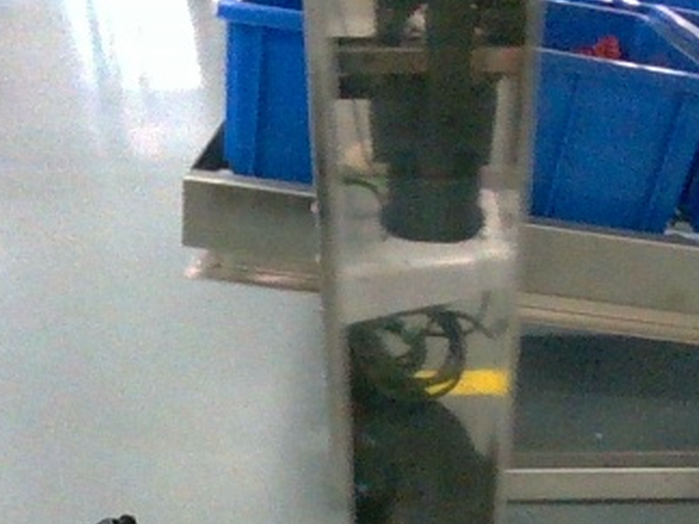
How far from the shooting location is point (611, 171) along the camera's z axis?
0.845 metres

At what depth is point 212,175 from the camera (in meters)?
0.827

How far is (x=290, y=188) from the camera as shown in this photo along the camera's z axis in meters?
0.818

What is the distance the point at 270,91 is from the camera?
0.816 metres

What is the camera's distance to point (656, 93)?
807 millimetres

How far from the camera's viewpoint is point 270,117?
0.827 meters

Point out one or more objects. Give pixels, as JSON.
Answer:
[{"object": "steel rack post", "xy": [421, 244]}]

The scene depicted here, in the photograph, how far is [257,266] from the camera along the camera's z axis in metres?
0.853
